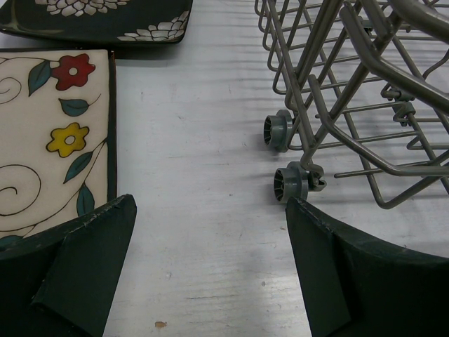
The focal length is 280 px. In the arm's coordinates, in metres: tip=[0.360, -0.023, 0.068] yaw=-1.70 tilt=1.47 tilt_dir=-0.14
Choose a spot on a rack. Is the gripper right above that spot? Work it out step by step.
Rack: pixel (349, 34)
Spot straight below the gripper: (204, 240)
Offset right in the picture ≈ 0.052 m
Offset up in the picture ≈ 0.040 m
Picture right, in the arm's axes = (cos(yaw), sin(yaw)) = (cos(-1.70), sin(-1.70)) = (-0.129, -0.992)
Picture up, in the arm's axes = (-sin(yaw), cos(yaw)) = (0.992, -0.129)
Move = offset right × picture right + offset up × picture up = 0.052 × (-0.129, -0.992) + 0.040 × (0.992, -0.129) = (0.033, -0.057) m
Goal = tip + move = (0.360, -0.023) + (0.033, -0.057) = (0.393, -0.080) m
Length of the move = √(0.033² + (-0.057)²) = 0.066 m
Lined up (within 0.02 m)? 0.066 ≥ 0.02, so no
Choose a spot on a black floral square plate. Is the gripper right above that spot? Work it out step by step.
Black floral square plate: pixel (103, 22)
Spot straight below the gripper: (204, 240)
Offset right in the picture ≈ -0.122 m
Offset up in the picture ≈ 0.241 m
Picture right, in the arm's axes = (cos(yaw), sin(yaw)) = (cos(-1.70), sin(-1.70)) = (-0.129, -0.992)
Picture up, in the arm's axes = (-sin(yaw), cos(yaw)) = (0.992, -0.129)
Move = offset right × picture right + offset up × picture up = -0.122 × (-0.129, -0.992) + 0.241 × (0.992, -0.129) = (0.255, 0.090) m
Goal = tip + move = (0.360, -0.023) + (0.255, 0.090) = (0.615, 0.067) m
Length of the move = √(0.255² + 0.090²) = 0.270 m
Lined up (within 0.02 m)? 0.270 ≥ 0.02, so no
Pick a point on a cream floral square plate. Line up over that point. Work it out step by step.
Cream floral square plate: pixel (58, 158)
Spot straight below the gripper: (204, 240)
Offset right in the picture ≈ -0.115 m
Offset up in the picture ≈ 0.057 m
Picture right, in the arm's axes = (cos(yaw), sin(yaw)) = (cos(-1.70), sin(-1.70)) = (-0.129, -0.992)
Picture up, in the arm's axes = (-sin(yaw), cos(yaw)) = (0.992, -0.129)
Move = offset right × picture right + offset up × picture up = -0.115 × (-0.129, -0.992) + 0.057 × (0.992, -0.129) = (0.071, 0.107) m
Goal = tip + move = (0.360, -0.023) + (0.071, 0.107) = (0.431, 0.084) m
Length of the move = √(0.071² + 0.107²) = 0.128 m
Lined up before moving (within 0.02 m)? 0.128 ≥ 0.02, so no
